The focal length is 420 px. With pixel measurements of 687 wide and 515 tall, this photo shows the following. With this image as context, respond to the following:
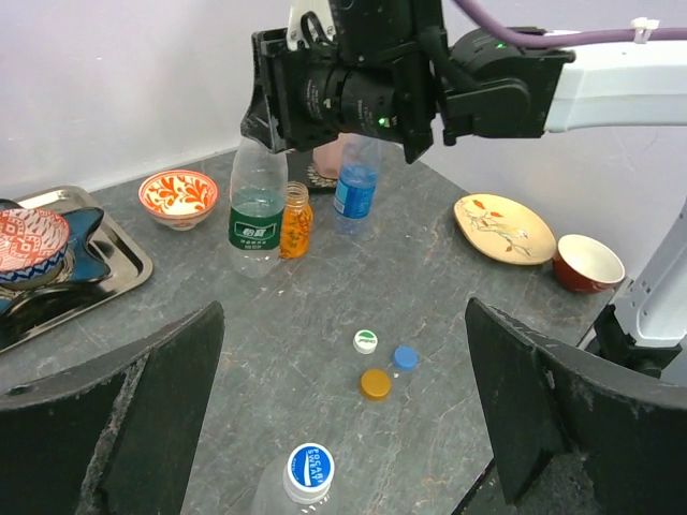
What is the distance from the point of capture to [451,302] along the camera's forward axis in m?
0.669

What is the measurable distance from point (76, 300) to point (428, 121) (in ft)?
1.627

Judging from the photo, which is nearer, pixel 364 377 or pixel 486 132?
pixel 486 132

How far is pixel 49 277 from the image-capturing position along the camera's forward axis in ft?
1.728

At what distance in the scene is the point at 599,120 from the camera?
29.6cm

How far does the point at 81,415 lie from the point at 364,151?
59.1 cm

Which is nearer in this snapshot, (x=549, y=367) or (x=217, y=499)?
(x=549, y=367)

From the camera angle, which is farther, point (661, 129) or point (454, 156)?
point (454, 156)

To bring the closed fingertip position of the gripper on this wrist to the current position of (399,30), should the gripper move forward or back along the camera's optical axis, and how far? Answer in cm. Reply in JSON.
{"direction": "forward", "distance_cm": 11.4}

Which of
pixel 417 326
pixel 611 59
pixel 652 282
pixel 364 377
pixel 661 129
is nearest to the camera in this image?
pixel 611 59

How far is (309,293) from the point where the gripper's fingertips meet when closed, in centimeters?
48.2

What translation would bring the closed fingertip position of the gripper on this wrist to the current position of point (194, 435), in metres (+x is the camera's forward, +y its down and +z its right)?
(-0.028, 0.033, -0.043)

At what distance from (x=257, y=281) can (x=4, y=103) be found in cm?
41.7

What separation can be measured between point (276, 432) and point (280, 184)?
0.929 feet

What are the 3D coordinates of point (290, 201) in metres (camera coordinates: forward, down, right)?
(0.603, -0.083, -0.085)

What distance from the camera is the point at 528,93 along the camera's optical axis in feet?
0.902

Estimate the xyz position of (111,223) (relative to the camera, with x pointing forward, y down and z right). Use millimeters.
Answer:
(638, -54, -365)

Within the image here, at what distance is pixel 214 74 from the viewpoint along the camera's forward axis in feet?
2.496

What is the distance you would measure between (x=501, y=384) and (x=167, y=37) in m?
0.751

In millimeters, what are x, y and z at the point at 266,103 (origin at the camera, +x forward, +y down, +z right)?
(361, -134, -72)

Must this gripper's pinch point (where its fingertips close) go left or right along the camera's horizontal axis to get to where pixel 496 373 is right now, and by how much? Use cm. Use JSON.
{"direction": "right", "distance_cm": 4.4}

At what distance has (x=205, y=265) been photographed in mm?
626

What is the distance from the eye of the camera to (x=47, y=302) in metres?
0.528

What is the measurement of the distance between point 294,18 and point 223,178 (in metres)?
0.493

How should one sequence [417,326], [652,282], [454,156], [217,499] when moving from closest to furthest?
[217,499], [652,282], [417,326], [454,156]

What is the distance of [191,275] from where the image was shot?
610 mm

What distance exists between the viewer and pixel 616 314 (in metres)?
0.511
